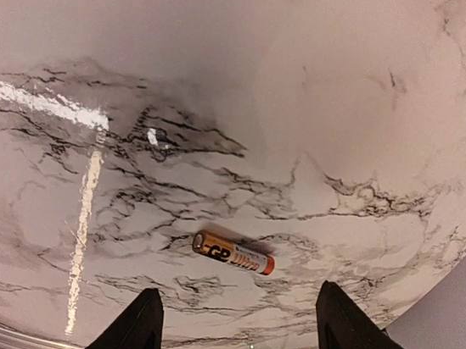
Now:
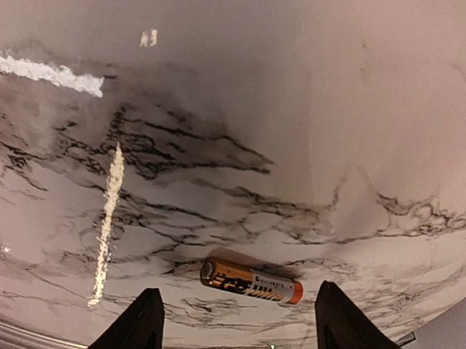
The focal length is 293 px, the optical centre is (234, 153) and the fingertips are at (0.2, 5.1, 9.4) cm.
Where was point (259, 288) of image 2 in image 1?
[239, 256]
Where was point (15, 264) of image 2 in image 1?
[28, 250]
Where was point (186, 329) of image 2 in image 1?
[175, 314]
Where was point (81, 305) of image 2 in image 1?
[82, 292]
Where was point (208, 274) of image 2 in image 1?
[199, 243]
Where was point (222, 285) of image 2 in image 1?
[210, 251]
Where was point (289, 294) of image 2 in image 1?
[262, 264]
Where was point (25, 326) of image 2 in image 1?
[20, 328]
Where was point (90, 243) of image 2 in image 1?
[104, 221]
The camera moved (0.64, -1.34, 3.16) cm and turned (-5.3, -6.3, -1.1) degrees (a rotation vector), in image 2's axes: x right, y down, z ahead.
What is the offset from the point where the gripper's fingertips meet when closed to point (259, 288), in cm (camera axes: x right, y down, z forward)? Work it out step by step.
In image 1: (239, 256)
Lens distortion: large, but it has little effect on this depth
Corrected for the turn = (239, 256) rotated by (5.3, 6.3, 1.1) degrees = (269, 227)
Parallax in y = 227 - 288 = -61 px
Pixels from centre = 227 - 153 = 74 px
Depth = (focal length * move down - pixels from centre * move ahead) / parallax = (293 * (-1.34) - 74 * 3.16) / (-61) = (-392.62 - 233.84) / (-61) = -626.46 / (-61) = 10.3 cm
Right of the camera ~ 0.9 cm
Down from the camera ~ 5.1 cm
Offset = (right, down, depth) - fingertips = (0.9, 5.1, 10.3) - (0.2, 5.1, 9.4) = (0.7, 0.0, 0.9) cm
Between the fingers? maybe
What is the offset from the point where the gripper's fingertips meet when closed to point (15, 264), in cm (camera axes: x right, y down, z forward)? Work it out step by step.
In image 1: (28, 250)
Lens distortion: too large to triangulate
Estimated depth ~ 9.5 cm
Right of the camera ~ -9.4 cm
Down from the camera ~ 4.8 cm
Offset = (right, down, depth) - fingertips = (-9.4, 4.8, 9.5) - (0.2, 5.1, 9.4) = (-9.6, -0.3, 0.1) cm
Between the fingers? no
